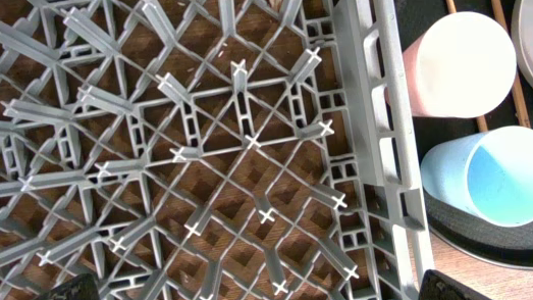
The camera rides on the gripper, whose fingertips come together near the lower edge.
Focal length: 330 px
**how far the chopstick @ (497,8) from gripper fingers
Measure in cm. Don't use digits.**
Thirty-eight centimetres

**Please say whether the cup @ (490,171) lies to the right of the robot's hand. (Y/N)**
Y

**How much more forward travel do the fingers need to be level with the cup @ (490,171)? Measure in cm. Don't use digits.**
Twenty centimetres

